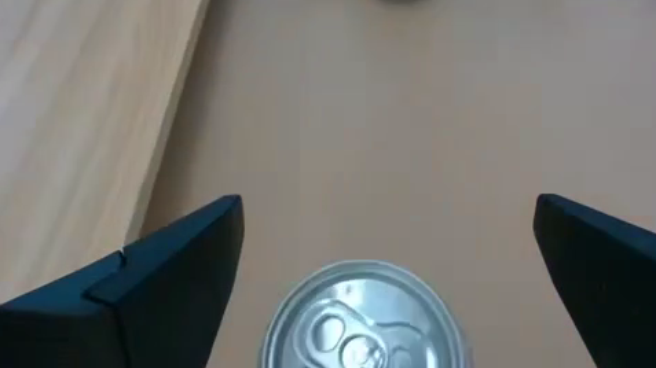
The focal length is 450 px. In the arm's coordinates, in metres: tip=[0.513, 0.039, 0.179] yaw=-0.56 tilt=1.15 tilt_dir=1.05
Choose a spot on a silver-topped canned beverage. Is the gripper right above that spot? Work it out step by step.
Silver-topped canned beverage: pixel (365, 332)
Spot straight below the gripper: (391, 295)
Offset right in the picture: about -0.008 m
Offset up in the picture: about -0.011 m
Picture right, in the arm's axes = (cos(yaw), sin(yaw)) = (cos(-0.56), sin(-0.56)) = (0.847, -0.531)
Picture up, in the arm's axes = (-sin(yaw), cos(yaw)) = (0.531, 0.847)
Move = offset right * picture right + offset up * picture up = -0.008 * (0.847, -0.531) + (-0.011) * (0.531, 0.847) = (-0.013, -0.005) m
Goal = tip + move = (0.513, 0.039) + (-0.013, -0.005) = (0.500, 0.034) m
Length of the move = sqrt((-0.013)^2 + (-0.005)^2) = 0.014 m
Lined up (within 0.02 m)? 0.014 < 0.02, so yes
